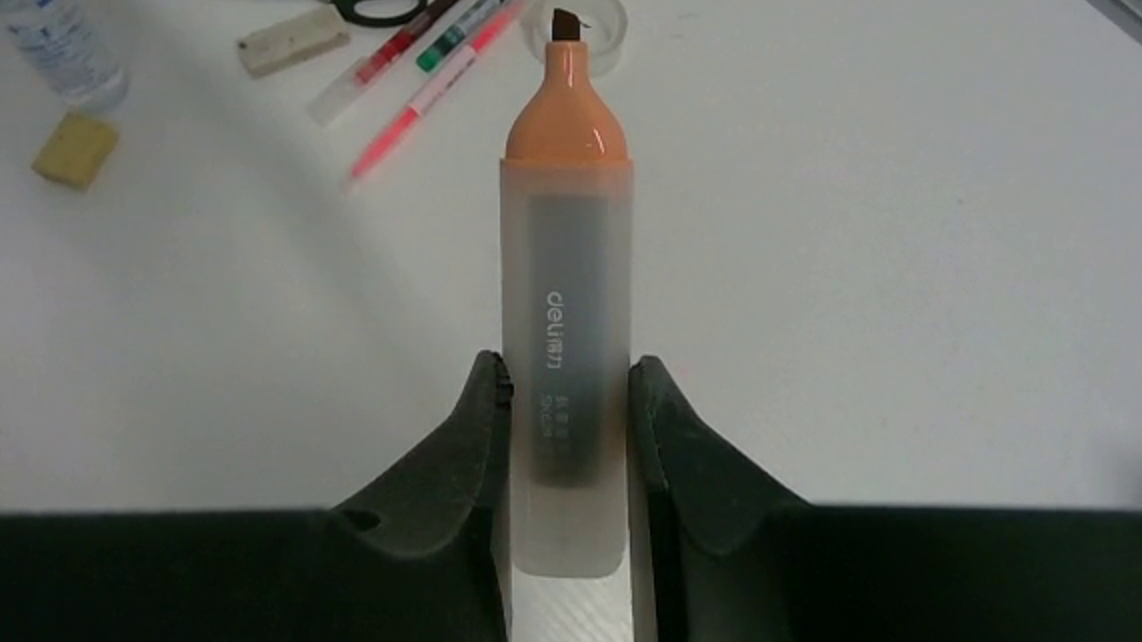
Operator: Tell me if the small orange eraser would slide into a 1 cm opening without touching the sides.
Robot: no
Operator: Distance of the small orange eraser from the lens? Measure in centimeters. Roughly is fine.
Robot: 36
